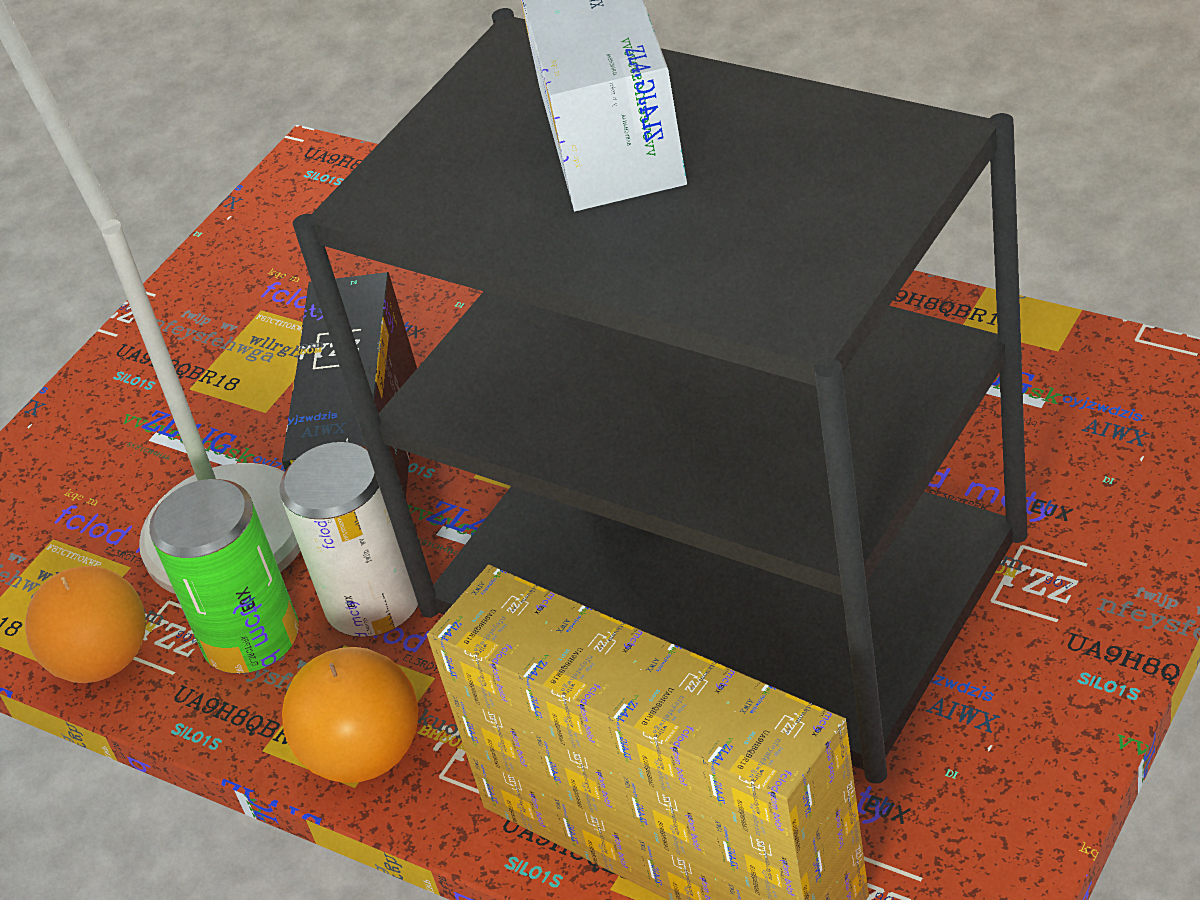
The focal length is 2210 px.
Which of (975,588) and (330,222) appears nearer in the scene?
(330,222)

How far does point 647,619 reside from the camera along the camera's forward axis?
1.392 meters

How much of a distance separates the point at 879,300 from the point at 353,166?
2.615ft

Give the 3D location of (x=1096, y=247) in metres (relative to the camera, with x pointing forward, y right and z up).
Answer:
(2.884, 0.649, 0.264)

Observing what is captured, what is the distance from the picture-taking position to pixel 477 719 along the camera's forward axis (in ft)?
4.097

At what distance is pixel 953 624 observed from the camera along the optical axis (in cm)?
135.0

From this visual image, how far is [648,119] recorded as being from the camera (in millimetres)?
1152

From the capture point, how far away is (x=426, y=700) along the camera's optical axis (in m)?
1.394

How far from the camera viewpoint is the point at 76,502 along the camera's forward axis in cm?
157.5

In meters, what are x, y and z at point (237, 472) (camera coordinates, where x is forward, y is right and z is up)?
(1.544, -0.253, -0.016)

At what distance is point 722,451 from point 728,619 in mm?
158

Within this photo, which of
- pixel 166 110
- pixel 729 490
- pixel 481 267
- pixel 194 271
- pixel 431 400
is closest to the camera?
pixel 481 267

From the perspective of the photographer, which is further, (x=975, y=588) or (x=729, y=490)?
(x=975, y=588)

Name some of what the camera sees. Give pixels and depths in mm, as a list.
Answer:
- can [347, 539]: 1370 mm

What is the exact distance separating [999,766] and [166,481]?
0.634 metres

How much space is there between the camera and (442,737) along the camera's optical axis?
1.371m

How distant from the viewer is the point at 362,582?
4.587 ft

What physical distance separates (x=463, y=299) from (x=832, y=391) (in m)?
0.637
